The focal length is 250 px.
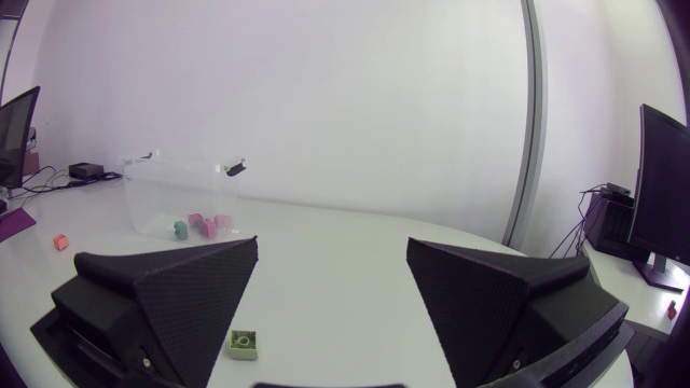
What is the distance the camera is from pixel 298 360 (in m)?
0.228

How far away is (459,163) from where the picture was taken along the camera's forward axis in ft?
2.587

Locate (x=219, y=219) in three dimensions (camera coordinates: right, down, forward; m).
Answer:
(-0.238, 0.077, 0.460)

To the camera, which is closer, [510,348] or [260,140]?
[510,348]

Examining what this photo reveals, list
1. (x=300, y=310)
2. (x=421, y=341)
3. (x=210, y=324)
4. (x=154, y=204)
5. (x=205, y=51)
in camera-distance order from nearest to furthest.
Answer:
(x=210, y=324) → (x=421, y=341) → (x=300, y=310) → (x=154, y=204) → (x=205, y=51)

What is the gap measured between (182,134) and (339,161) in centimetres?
59.6

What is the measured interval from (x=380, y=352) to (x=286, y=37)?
866 millimetres

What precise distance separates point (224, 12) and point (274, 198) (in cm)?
73.0

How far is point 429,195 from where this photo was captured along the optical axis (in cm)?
81.6

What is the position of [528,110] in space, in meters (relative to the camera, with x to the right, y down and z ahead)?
(0.573, -0.211, 0.536)

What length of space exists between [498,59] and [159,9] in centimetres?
143.0

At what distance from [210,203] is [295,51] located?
56.7 centimetres

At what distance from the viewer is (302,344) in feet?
0.839

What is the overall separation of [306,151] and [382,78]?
0.346 m

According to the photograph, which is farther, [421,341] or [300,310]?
[300,310]

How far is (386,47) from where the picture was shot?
28.09 inches

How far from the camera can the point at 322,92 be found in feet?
2.463

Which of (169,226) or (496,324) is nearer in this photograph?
(496,324)

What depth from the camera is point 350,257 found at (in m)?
0.500

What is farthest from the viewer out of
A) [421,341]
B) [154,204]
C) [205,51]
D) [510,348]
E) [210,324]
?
[205,51]

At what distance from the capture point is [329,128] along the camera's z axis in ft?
2.544

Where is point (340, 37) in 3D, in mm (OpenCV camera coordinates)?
(16, -476, 709)

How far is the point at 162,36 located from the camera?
2.269 ft
